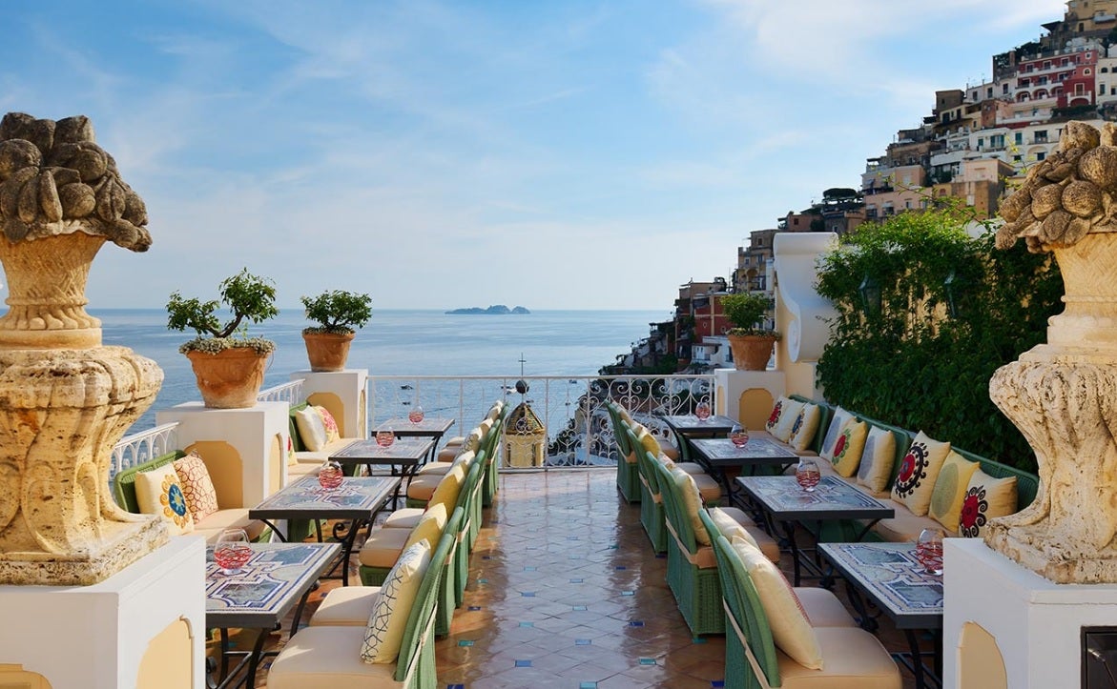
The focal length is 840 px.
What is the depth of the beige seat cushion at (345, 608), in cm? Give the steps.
Endpoints: (311, 625), (380, 587)
Actual size ≈ 33.9 cm
Apparent size = √((380 - 311)² + (625 - 587)²) = 79 px
Depth = focal length × actual size / apparent size = 840 × 33.9 / 79 = 360.5 cm
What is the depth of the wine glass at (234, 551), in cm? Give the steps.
Endpoints: (232, 529), (232, 574)
Actual size ≈ 18.8 cm
Apparent size = 574 - 529 = 45 px
Depth = focal length × actual size / apparent size = 840 × 18.8 / 45 = 350.9 cm
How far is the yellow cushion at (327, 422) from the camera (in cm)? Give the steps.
Endpoints: (320, 405), (336, 441)
Actual size ≈ 38.4 cm
Apparent size = √((336 - 320)² + (441 - 405)²) = 39 px
Depth = focal length × actual size / apparent size = 840 × 38.4 / 39 = 827.1 cm
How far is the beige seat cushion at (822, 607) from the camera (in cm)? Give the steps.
Endpoints: (793, 588), (858, 626)
Actual size ≈ 31.8 cm
Apparent size = √((858 - 793)² + (626 - 588)²) = 75 px
Depth = focal length × actual size / apparent size = 840 × 31.8 / 75 = 356.2 cm
